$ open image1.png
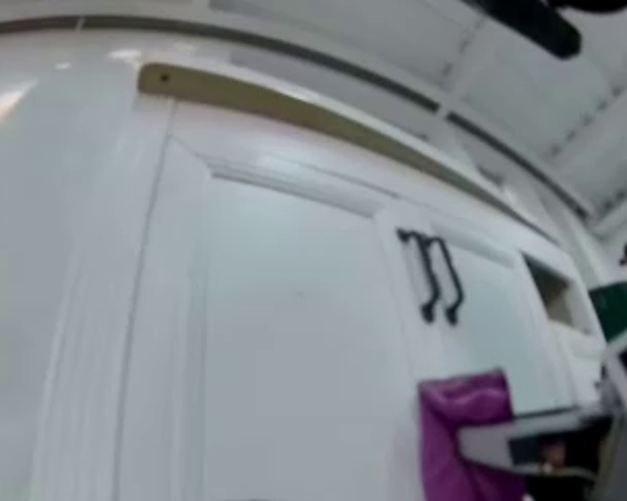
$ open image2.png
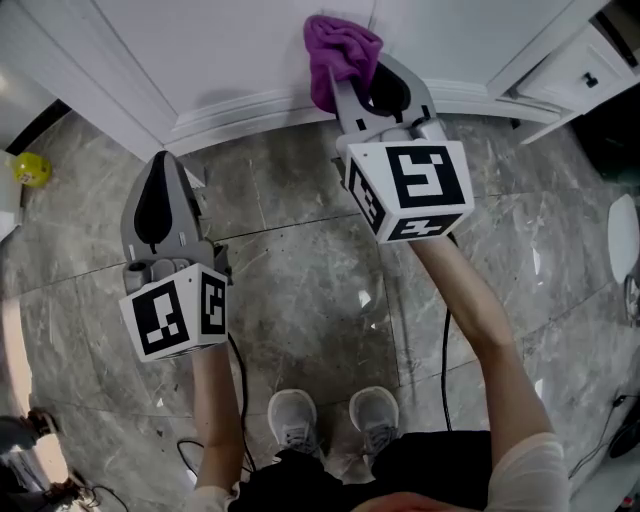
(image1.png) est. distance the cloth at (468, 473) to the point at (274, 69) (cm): 236.0
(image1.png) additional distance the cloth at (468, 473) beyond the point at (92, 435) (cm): 5.8
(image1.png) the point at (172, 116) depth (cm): 34.5
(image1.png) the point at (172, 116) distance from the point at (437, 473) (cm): 43.5
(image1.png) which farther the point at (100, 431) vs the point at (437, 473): point at (437, 473)
